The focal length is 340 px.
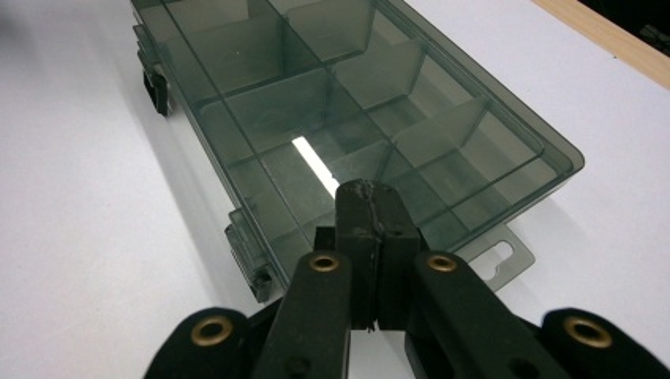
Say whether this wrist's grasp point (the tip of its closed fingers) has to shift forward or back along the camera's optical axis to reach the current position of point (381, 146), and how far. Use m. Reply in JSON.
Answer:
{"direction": "forward", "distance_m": 0.027}

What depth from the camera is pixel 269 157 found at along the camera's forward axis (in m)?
0.18

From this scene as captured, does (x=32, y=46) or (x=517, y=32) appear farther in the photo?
(x=517, y=32)

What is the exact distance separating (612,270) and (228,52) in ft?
0.73

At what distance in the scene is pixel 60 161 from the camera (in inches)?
6.60

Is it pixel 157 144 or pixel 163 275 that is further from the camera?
pixel 157 144

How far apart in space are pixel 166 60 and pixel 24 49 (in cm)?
12.7

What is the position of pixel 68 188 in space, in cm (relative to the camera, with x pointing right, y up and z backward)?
(-12.5, 0.0, -16.1)

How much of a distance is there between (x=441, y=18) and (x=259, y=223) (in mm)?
245

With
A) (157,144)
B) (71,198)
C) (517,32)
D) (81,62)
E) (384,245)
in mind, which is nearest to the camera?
(384,245)

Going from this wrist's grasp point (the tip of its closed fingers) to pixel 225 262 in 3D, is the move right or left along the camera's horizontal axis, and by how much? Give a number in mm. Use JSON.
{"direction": "left", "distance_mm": 56}

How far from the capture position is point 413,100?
21.6cm

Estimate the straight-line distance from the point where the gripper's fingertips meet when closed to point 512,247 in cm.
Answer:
6.5

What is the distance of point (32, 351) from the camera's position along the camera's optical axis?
12.5 cm

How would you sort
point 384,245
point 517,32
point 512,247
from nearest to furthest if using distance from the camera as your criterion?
point 384,245
point 512,247
point 517,32

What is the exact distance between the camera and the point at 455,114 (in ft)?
0.53

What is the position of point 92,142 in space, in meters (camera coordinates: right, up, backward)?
(-0.125, 0.024, -0.176)

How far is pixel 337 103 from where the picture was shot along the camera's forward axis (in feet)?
0.55

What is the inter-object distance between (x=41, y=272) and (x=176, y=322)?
6.0cm

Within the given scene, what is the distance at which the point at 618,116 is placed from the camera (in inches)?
9.15

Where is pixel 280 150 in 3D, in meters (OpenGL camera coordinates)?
(-0.028, 0.020, -0.182)

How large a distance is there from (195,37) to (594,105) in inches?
10.17

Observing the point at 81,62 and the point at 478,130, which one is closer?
the point at 478,130

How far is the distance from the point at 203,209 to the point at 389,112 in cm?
12.0

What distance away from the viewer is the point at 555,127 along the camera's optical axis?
0.22m

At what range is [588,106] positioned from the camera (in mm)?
235

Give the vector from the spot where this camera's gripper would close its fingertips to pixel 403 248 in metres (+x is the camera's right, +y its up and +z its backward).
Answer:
(0.007, -0.007, 0.035)
